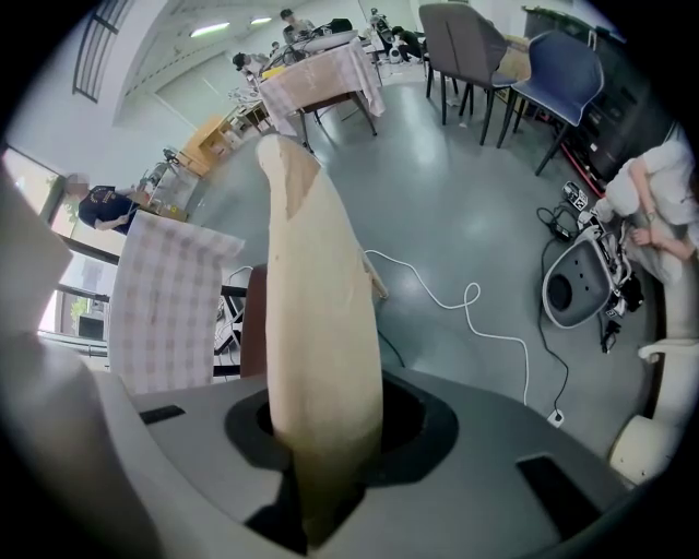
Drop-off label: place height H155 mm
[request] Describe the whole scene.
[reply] This is a fisheye view of a bright indoor workspace with a smooth grey-green floor, tables draped in checked cloth, and chairs near the far side. Several people are around the room, some by the tables and one low down at the right beside some equipment. A long, pale, tapered object sticks up through an opening in a grey surface in the foreground.
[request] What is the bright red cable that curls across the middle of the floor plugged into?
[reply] The cable curling across the middle of the floor is white, not red, and it runs to a small white power strip or socket block.
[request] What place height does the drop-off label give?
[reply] The label gives a place height of H155 mm.
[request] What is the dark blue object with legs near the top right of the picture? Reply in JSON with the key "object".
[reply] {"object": "chair"}
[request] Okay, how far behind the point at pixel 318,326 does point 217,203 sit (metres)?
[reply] 1.626 metres
